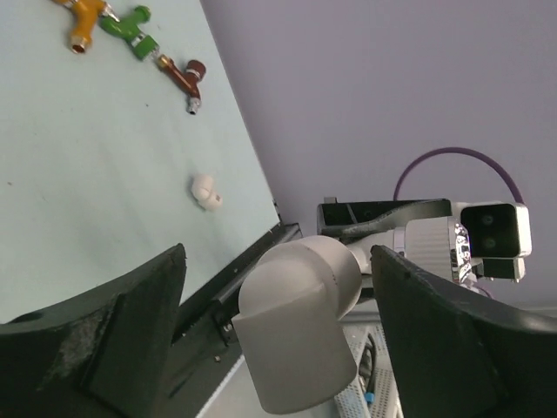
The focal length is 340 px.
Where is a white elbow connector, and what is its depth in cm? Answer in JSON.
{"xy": [300, 322], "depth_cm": 10.8}
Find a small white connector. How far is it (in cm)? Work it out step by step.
Position in the image: (206, 191)
Edges: (196, 175), (213, 210)
Size in the image = √((213 - 196)² + (210 - 175)²) = 39 px
True size ≈ 6.9 cm
Distance = focal length × true size / size in the image = 340 × 6.9 / 39 = 60.2 cm
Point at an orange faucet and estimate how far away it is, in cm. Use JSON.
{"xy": [84, 16], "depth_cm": 47.7}
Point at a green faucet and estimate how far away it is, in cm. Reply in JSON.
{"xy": [129, 23], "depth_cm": 54.4}
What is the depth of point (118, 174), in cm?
49.9
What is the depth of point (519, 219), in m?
0.252
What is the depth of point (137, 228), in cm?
50.8
